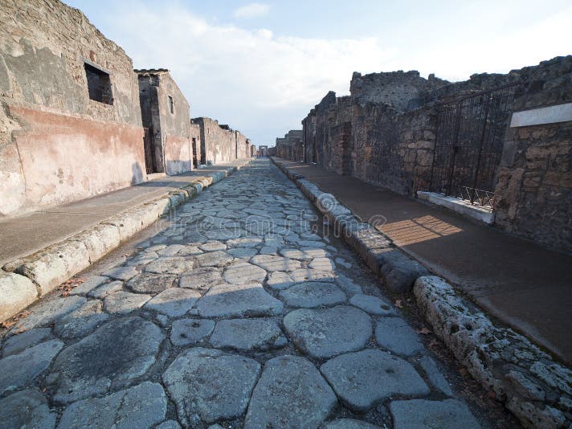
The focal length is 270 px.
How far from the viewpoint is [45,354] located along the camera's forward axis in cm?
155

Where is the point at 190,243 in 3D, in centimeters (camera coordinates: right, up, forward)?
(-126, -37, 346)

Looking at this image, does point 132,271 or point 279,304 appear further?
point 132,271

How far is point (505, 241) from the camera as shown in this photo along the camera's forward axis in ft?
9.45

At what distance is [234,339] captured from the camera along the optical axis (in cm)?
171

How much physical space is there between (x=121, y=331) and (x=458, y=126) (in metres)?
5.41

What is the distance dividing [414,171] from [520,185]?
2.41 meters

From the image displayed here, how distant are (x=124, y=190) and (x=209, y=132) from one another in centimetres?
1172

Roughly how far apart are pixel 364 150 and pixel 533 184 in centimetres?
538

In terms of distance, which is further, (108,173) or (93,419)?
(108,173)

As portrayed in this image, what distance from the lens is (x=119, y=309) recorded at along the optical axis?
1999 mm

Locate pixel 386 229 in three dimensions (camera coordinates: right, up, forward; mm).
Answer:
(1258, -188, 3442)

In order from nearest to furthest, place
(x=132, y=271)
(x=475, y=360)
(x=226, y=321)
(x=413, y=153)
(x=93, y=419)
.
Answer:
1. (x=93, y=419)
2. (x=475, y=360)
3. (x=226, y=321)
4. (x=132, y=271)
5. (x=413, y=153)

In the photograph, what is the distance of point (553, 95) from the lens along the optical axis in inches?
107

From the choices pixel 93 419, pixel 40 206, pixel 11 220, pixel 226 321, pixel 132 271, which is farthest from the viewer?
pixel 40 206

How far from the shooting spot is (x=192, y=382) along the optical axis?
1.38 metres

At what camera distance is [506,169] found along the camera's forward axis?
319 centimetres

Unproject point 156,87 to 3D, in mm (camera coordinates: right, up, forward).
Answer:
(-4455, 4352, 8975)

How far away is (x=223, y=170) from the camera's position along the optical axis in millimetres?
11969

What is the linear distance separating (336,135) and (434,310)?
959 centimetres

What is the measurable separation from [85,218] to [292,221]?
3.04 meters

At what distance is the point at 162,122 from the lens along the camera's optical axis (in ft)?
30.4
